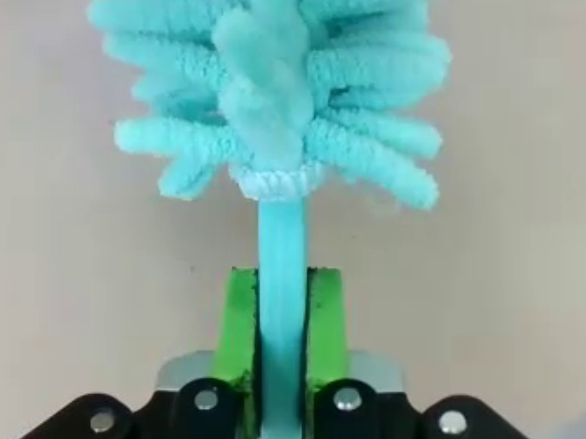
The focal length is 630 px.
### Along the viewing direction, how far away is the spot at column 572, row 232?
Depth: 0.410 meters.

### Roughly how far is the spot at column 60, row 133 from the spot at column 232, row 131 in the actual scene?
Best guess: 0.284 meters.

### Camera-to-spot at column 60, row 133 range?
0.359 meters or so.

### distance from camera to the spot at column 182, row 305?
About 0.393 meters from the camera.

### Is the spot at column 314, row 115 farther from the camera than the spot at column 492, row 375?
no

